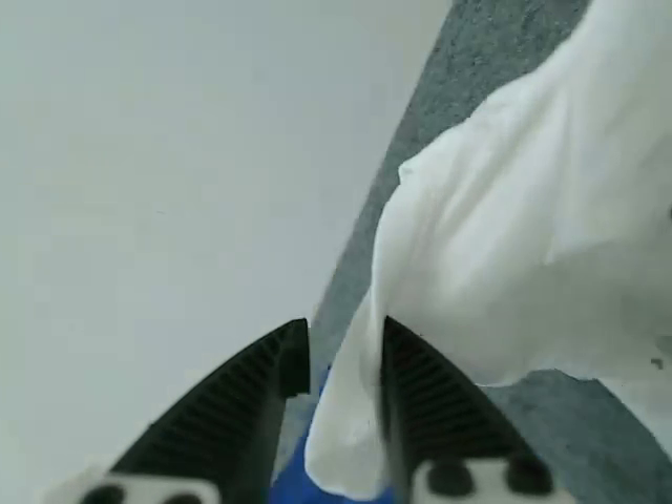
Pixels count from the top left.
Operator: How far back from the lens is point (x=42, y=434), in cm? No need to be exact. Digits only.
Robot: 37
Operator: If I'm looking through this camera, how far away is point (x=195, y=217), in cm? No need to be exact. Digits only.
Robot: 37
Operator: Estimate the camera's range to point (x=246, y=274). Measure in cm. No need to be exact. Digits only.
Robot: 40
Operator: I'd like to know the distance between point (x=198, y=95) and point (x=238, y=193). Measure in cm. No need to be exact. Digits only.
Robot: 8
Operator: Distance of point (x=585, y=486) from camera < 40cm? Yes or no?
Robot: yes
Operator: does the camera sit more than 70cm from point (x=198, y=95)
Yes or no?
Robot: no
